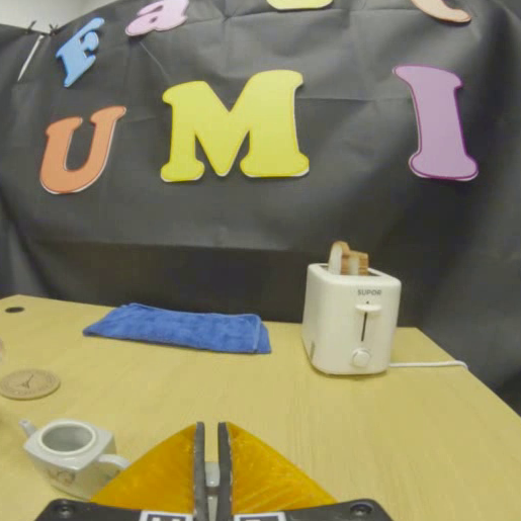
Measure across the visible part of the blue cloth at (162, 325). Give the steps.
Real size ≈ 35.0 cm
Edges: (100, 320), (268, 336)
Apparent size = sqrt((268 - 100)^2 + (336 - 320)^2) = 169 px
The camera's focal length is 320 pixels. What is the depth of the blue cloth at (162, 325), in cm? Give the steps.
Depth = focal length * real size / apparent size = 320 * 35.0 / 169 = 66.3 cm
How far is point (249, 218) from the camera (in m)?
0.689
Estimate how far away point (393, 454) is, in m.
0.246
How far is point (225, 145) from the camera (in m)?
0.686
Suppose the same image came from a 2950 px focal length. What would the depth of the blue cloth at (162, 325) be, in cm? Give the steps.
Depth = focal length * real size / apparent size = 2950 * 35.0 / 169 = 610.9 cm
